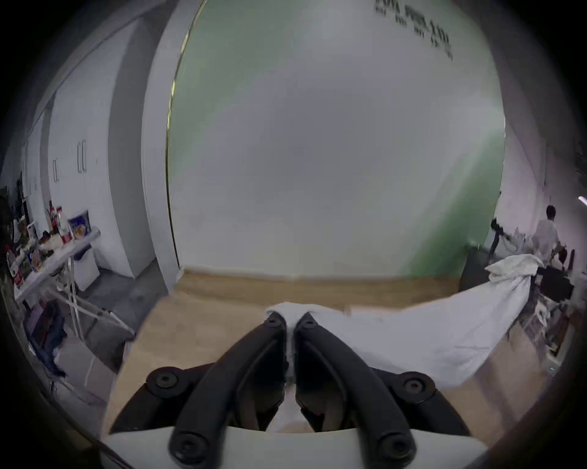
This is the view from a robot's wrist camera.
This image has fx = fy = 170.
Operator: depth of the surface at (183, 106)
A) 12.2 centimetres
B) 47.8 centimetres
C) 6.2 centimetres
D) 24.2 centimetres
Robot: D
Operator: What's the depth to the surface at (194, 320)?
A) 10.5 centimetres
B) 27.6 centimetres
C) 17.0 centimetres
D) 6.4 centimetres
Robot: B
Operator: whether the surface at (240, 352) is farther from the viewer than the surface at (313, 284)
A) Yes
B) No
Robot: B
Operator: Say the depth of the surface at (204, 147).
A) 13.3 centimetres
B) 28.8 centimetres
C) 62.3 centimetres
Robot: B
Operator: Estimate the camera's range to the surface at (399, 120).
A) 19.5 centimetres
B) 28.5 centimetres
Robot: B
Operator: Let me know the depth of the surface at (180, 136).
A) 18.3 centimetres
B) 27.0 centimetres
Robot: B
Operator: how far between the surface at (180, 136) and the surface at (399, 120)
A) 369.7 centimetres
B) 186.0 centimetres
C) 47.1 centimetres
D) 93.6 centimetres
Robot: C
